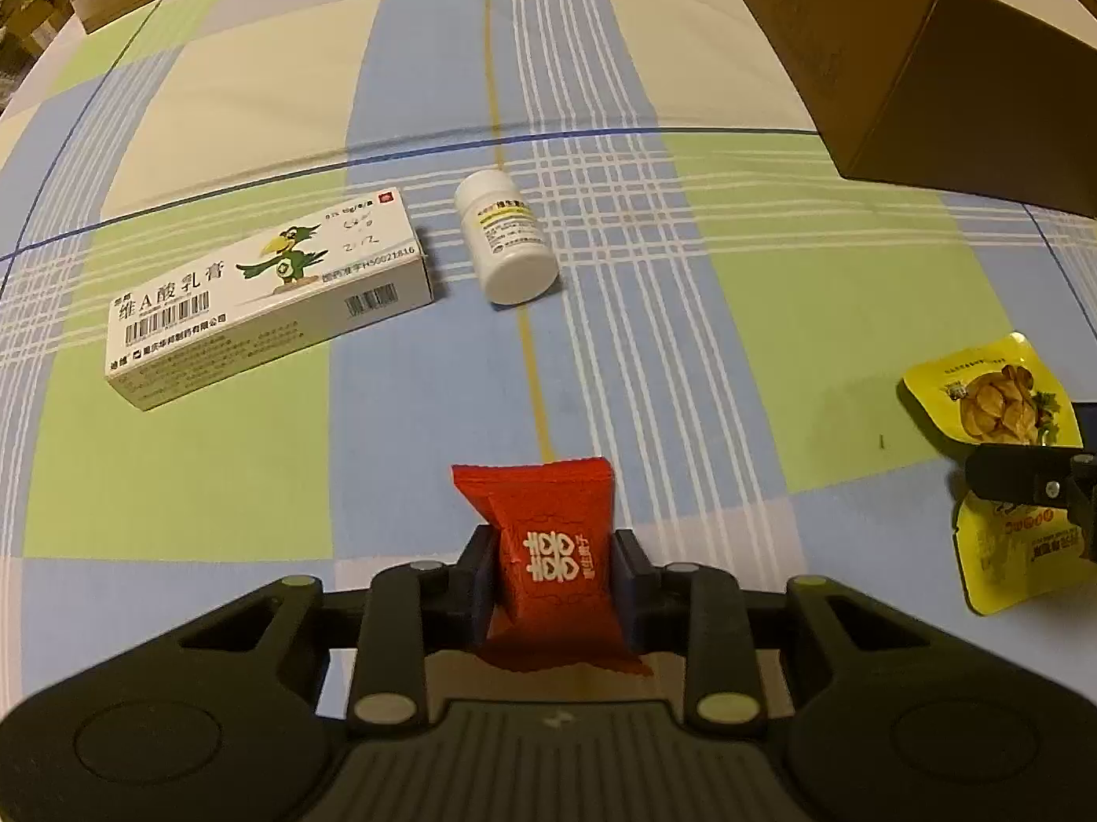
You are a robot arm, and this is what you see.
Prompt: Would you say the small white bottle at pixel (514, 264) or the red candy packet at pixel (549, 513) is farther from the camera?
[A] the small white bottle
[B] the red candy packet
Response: A

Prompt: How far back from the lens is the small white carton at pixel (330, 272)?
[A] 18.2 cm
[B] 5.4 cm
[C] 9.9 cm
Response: A

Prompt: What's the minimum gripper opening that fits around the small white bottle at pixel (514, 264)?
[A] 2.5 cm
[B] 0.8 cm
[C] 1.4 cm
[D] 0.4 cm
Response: A

